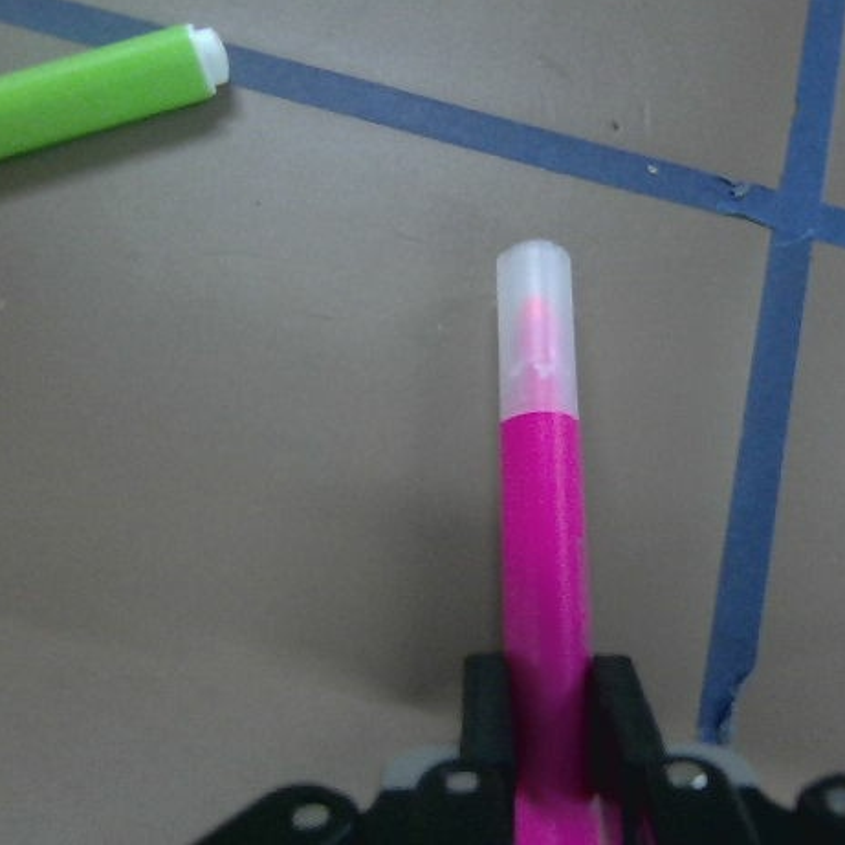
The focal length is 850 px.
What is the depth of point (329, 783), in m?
0.160
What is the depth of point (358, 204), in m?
0.191
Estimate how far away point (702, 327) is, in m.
0.191
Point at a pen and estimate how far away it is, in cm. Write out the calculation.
Location: (545, 570)
Edge pixels: (503, 545), (583, 541)
Apparent size = √((583 - 503)² + (545 - 541)²) = 80 px
True size ≈ 1.5 cm
Depth = focal length · true size / apparent size = 850 · 1.5 / 80 = 15.9 cm
